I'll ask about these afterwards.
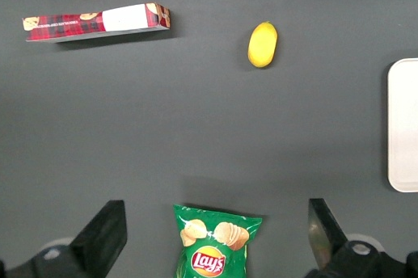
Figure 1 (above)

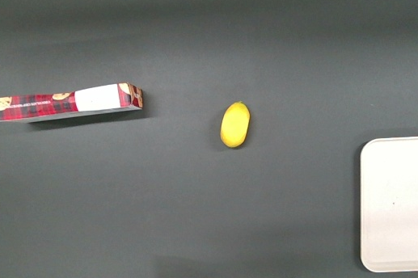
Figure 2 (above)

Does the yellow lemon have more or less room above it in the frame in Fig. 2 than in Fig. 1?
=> More
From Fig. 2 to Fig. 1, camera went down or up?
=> Down
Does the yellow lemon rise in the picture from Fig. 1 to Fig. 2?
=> No
